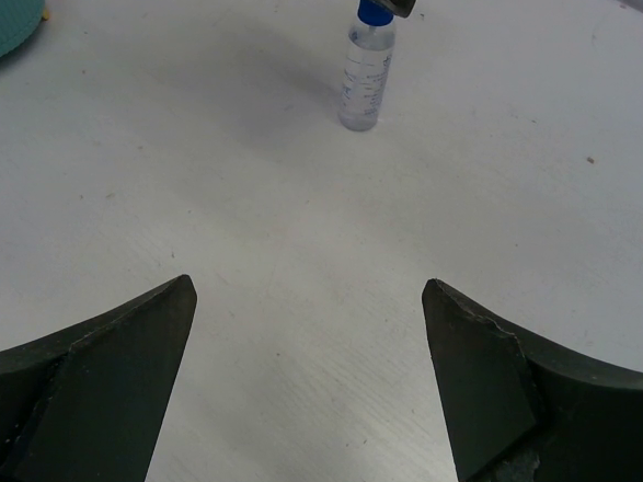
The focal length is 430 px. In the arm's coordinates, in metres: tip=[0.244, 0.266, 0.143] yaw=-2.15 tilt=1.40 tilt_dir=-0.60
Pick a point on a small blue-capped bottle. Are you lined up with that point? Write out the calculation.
Small blue-capped bottle: pixel (372, 32)
Where the gripper would land if it went straight down: (300, 370)
Offset right in the picture ≈ 0.037 m
Offset up in the picture ≈ 0.189 m
Picture right, in the arm's axes = (cos(yaw), sin(yaw)) = (cos(-2.15), sin(-2.15)) = (-0.547, -0.837)
Picture up, in the arm's axes = (-sin(yaw), cos(yaw)) = (0.837, -0.547)
Move = offset right · picture right + offset up · picture up = 0.037 · (-0.547, -0.837) + 0.189 · (0.837, -0.547) = (0.138, -0.134) m
Goal = tip + move = (0.244, 0.266) + (0.138, -0.134) = (0.382, 0.132) m
Distance to move = √(0.138² + (-0.134)²) = 0.192 m
Lined up (within 0.02 m)? 0.192 ≥ 0.02, so no
